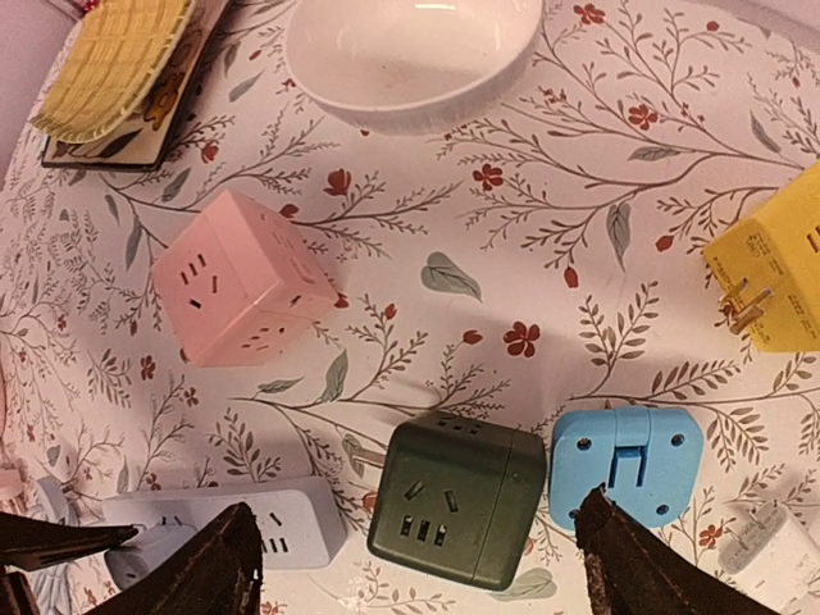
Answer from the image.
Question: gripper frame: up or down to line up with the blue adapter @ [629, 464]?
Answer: down

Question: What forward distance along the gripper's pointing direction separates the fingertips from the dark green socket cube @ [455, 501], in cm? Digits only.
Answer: 4

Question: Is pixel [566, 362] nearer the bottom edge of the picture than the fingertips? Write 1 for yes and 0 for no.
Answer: 0

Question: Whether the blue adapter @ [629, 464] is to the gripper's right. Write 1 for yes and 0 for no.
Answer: 1

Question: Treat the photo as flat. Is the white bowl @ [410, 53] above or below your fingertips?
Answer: above

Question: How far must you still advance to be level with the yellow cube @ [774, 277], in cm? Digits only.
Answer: 6

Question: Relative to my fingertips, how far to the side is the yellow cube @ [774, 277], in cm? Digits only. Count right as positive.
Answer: +14

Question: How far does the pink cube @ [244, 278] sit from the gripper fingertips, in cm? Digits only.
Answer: 12

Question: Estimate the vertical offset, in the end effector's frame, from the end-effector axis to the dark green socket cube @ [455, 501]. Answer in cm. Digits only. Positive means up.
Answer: -3

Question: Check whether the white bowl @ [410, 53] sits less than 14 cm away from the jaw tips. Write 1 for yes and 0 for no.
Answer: 0

